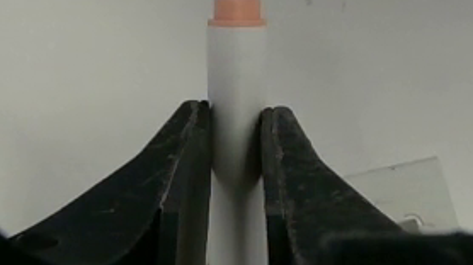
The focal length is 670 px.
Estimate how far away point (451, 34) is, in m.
0.350
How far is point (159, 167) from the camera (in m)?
0.104
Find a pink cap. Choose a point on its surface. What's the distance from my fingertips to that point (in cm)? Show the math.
Where the fingertips would meet: pixel (237, 117), depth ≈ 14.9 cm
Pink cap: pixel (233, 9), depth ≈ 15.0 cm
Ahead = object depth - fingertip depth = 15.0 - 14.9 = 0.1 cm
Right of the fingertips ≈ -0.1 cm
Down from the fingertips ≈ -2.4 cm
Total distance = √(ahead² + right² + down²) = √(0.1² + (-0.1)² + (-2.4)²) = 2.4 cm
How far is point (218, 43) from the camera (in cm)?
14.9
